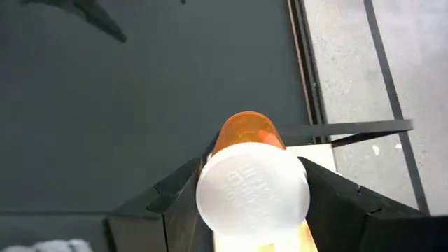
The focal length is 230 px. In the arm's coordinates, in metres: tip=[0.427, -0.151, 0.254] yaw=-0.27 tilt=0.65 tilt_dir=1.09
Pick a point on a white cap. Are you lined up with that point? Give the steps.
White cap: at (253, 190)
Spot straight below the gripper: (247, 165)
Error right in the image ≈ -0.004 m
Error up in the image ≈ -0.012 m
Image right, in the arm's axes = (cos(yaw), sin(yaw)) = (cos(-0.27), sin(-0.27)) = (0.964, -0.267)
Image up, in the arm's axes = (-sin(yaw), cos(yaw)) = (0.267, 0.964)
Move = error right × image right + error up × image up = -0.004 × (0.964, -0.267) + (-0.012) × (0.267, 0.964) = (-0.007, -0.011) m
Goal = tip + move = (0.427, -0.151) + (-0.007, -0.011) = (0.420, -0.162) m
Distance to move = √((-0.007)² + (-0.011)²) = 0.013 m
Lined up (within 0.02 m)? 0.013 < 0.02, so yes
